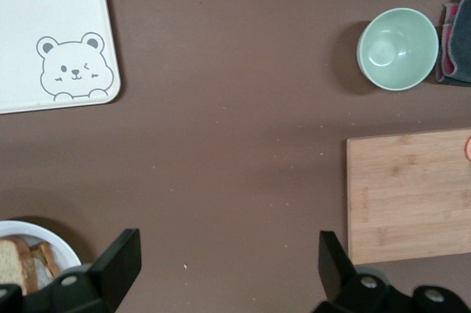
does the gripper need to shift right to line up with the green bowl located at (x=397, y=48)
Return JSON.
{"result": true}
gripper pushed 50 cm where it points... still short of the green bowl? Return JSON.
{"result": false}
As the gripper's camera sees it, which way, up or down, to aim at the green bowl? Return JSON.
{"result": "up"}
